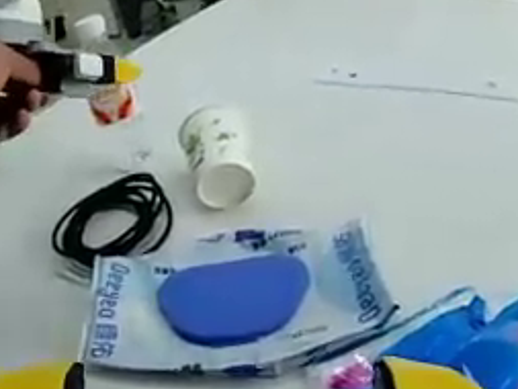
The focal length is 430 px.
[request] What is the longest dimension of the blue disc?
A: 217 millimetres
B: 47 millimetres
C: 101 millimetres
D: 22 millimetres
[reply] C
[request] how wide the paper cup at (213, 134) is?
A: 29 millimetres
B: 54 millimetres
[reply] B
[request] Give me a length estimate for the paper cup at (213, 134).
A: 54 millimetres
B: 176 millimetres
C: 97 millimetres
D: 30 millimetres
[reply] C
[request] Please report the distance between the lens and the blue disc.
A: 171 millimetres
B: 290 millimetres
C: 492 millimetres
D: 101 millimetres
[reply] B
